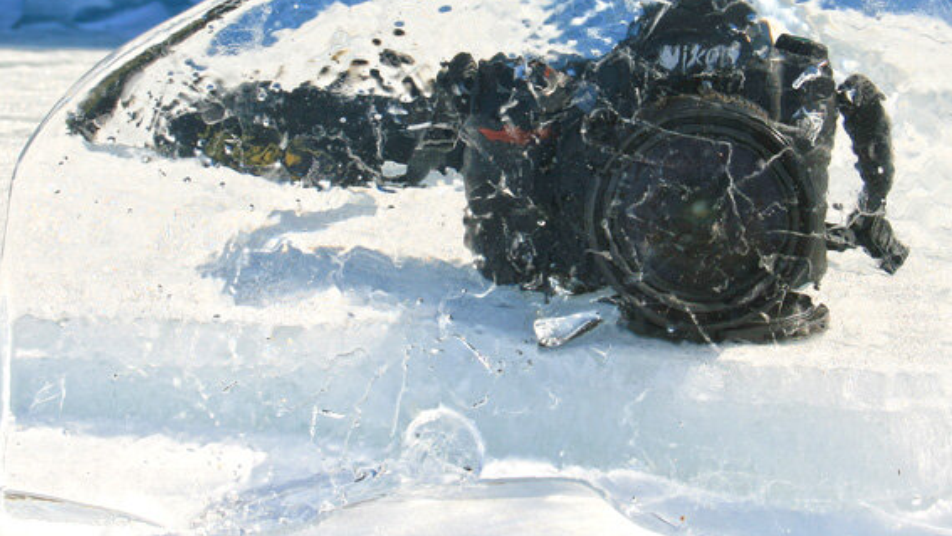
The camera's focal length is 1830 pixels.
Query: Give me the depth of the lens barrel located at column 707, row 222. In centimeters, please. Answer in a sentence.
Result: The distance from the camera to the lens barrel located at column 707, row 222 is 65.5 cm.
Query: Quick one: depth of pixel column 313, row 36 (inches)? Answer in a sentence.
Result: Looking through the camera, pixel column 313, row 36 is about 27.0 in away.
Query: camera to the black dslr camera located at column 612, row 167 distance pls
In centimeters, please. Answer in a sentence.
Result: The distance between the lens and the black dslr camera located at column 612, row 167 is 65.8 cm.
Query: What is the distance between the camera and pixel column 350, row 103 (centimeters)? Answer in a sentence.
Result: From the viewpoint of this photo, pixel column 350, row 103 is 68.6 cm away.
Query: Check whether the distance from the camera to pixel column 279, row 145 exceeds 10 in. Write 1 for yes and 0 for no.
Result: 1
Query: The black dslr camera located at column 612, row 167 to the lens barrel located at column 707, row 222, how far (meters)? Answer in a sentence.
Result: The distance of the black dslr camera located at column 612, row 167 from the lens barrel located at column 707, row 222 is about 0.040 m.
